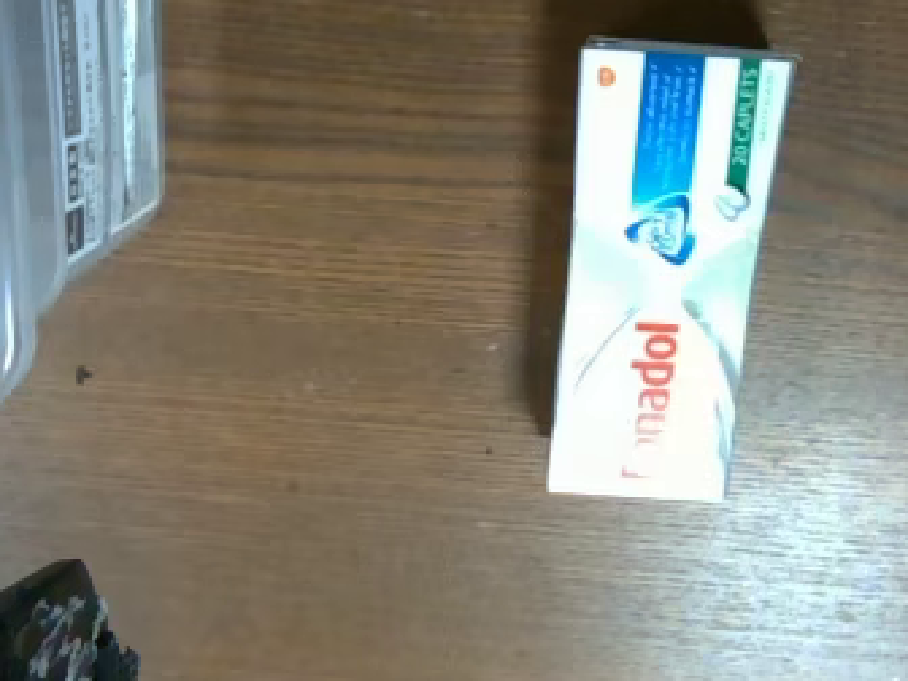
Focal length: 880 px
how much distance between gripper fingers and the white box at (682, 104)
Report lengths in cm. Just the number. 14
